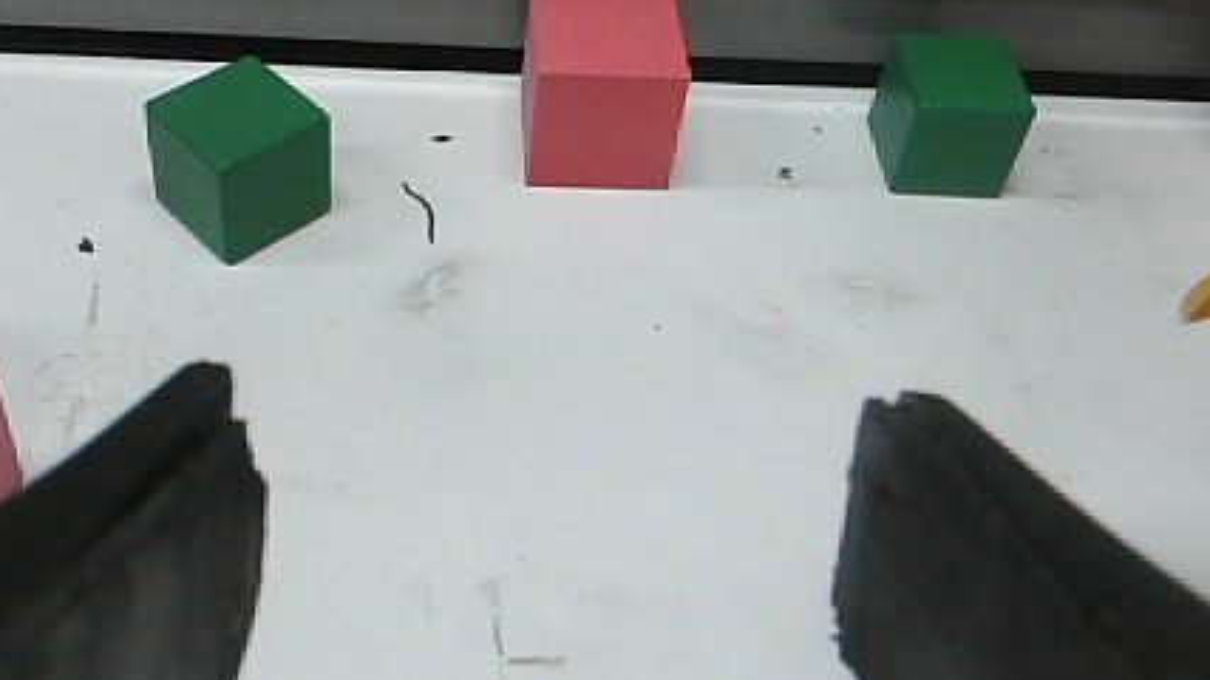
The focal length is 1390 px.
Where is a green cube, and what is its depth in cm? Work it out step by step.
Pixel: (242, 143)
Opposite edges: (159, 198), (326, 114)
Size in the image = √((326 - 159)² + (198 - 114)²) = 187 px
Actual size ≈ 7.3 cm
Distance from the camera = focal length × actual size / size in the image = 1390 × 7.3 / 187 = 54.3 cm
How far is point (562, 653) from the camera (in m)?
0.41
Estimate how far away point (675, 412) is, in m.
0.49
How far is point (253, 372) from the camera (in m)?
0.48
